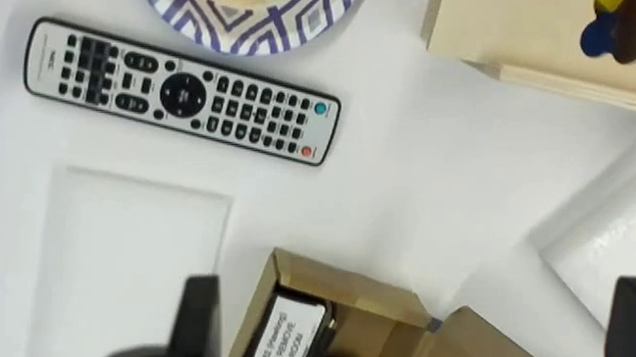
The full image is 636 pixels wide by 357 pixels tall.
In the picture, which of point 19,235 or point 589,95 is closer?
point 589,95

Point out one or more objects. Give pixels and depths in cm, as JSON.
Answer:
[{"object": "bowl", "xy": [296, 23], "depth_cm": 45.7}, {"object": "box", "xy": [487, 1], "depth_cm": 36.9}]

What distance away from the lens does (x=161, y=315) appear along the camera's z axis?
21.34 inches

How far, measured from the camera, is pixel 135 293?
53.2 centimetres

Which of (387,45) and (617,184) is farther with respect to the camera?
(617,184)

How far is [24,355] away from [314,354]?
224mm

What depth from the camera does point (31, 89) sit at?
1.482 feet

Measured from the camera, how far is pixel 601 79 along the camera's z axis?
0.385m

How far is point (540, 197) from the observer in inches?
21.71

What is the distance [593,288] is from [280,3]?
12.40 inches

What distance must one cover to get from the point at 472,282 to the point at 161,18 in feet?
1.006

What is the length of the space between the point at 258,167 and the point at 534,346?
27.7 cm

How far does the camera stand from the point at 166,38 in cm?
47.4

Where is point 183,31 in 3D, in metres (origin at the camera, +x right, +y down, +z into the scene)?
(-0.083, -0.090, 0.444)

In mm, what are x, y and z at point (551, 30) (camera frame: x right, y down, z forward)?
(117, -74, 377)

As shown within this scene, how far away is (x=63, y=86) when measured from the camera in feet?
1.486

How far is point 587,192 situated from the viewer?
0.555m

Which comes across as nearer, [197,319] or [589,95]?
[197,319]
